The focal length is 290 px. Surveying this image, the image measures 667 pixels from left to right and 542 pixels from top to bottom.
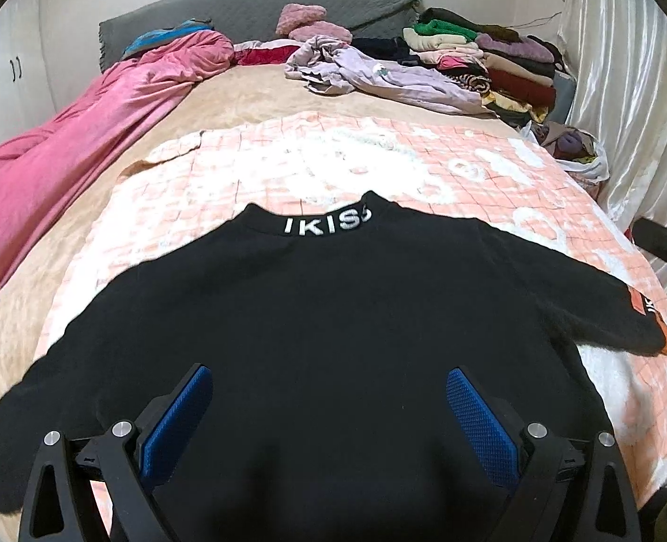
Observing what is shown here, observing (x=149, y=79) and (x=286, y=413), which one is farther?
(x=149, y=79)

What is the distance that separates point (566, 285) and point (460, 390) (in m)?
0.277

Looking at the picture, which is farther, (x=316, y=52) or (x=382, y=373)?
(x=316, y=52)

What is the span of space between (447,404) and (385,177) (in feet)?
1.001

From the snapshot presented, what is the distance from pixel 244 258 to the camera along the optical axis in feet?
0.805

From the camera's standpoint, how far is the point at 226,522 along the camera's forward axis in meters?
0.113

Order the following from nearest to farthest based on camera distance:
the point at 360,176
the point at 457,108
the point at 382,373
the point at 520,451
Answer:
the point at 520,451
the point at 382,373
the point at 360,176
the point at 457,108

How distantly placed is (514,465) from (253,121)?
66.1cm

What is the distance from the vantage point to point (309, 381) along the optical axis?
0.184 meters

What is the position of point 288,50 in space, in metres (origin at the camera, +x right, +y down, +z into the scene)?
(-0.230, -1.161, 1.181)

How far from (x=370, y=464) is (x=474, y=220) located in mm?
282

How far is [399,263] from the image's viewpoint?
259mm

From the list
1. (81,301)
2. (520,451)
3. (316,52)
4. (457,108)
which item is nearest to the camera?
(520,451)

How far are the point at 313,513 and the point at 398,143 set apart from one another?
513 millimetres

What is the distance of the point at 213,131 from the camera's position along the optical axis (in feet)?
1.672

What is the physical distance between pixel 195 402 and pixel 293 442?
9.4cm

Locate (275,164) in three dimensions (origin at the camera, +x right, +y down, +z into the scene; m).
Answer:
(-0.085, -0.157, 0.400)

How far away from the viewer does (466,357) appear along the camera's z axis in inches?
7.90

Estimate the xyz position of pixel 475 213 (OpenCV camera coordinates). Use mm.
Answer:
(188, -78, 345)

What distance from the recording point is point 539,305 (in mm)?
234

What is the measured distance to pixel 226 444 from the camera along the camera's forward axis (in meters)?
0.149

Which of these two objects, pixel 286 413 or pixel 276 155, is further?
pixel 276 155

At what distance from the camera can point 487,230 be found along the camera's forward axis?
30.5 cm
